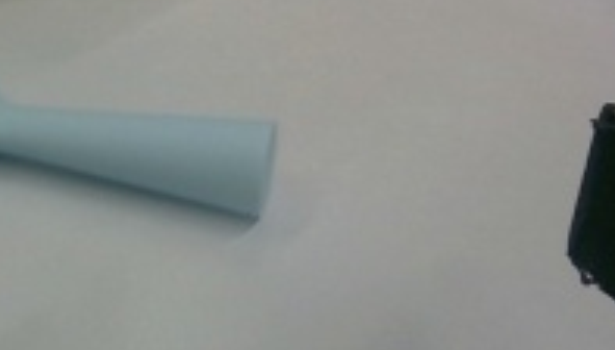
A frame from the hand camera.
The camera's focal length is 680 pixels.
> Figure out whether the surface at 388,35 or the surface at 363,145 is nearer the camera.
The surface at 363,145
> What depth would a depth sensor at the camera report for the surface at 404,310?
Around 20.7 centimeters
> How far from the camera would you say the surface at 338,164 is?
Around 24.9 centimeters
> distance camera the surface at 354,192
Around 24.0 centimeters
> For the log: distance between the surface at 338,164 and the surface at 363,145?
Around 1.5 centimeters
